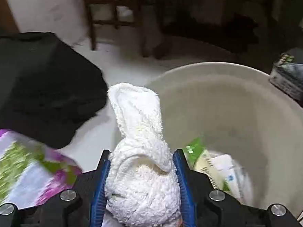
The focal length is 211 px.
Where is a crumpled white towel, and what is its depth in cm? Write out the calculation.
Pixel: (140, 170)
Edges: (111, 161), (172, 160)
Span in pixels = √((172 − 111)² + (161 − 160)²) = 61 px
Real span ≈ 3.0 cm
Depth = focal length × real span / span in pixels = 211 × 3.0 / 61 = 10.4 cm
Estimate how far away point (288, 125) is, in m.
0.236
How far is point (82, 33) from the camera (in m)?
1.522
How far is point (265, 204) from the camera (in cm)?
26.3
